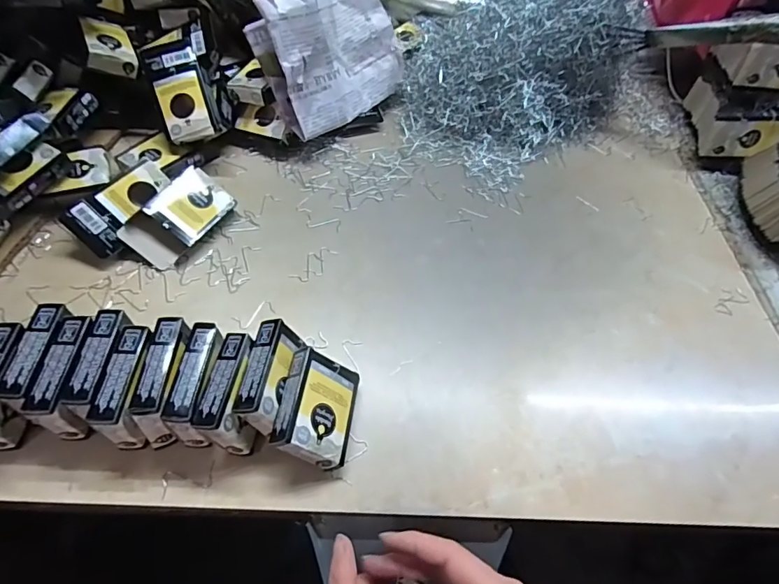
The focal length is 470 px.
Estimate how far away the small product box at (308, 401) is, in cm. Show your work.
Endpoints: (333, 360), (303, 460)
Physical size ≈ 7.8 cm
Size in pixels = √((333 - 303)² + (460 - 360)²) = 104 px
Distance from the camera = focal length × physical size / size in pixels = 470 × 7.8 / 104 = 35.2 cm
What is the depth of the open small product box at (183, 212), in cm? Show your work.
Endpoints: (139, 255), (215, 181)
Physical size ≈ 10.1 cm
Size in pixels = √((215 - 139)² + (255 - 181)²) = 106 px
Distance from the camera = focal length × physical size / size in pixels = 470 × 10.1 / 106 = 44.8 cm
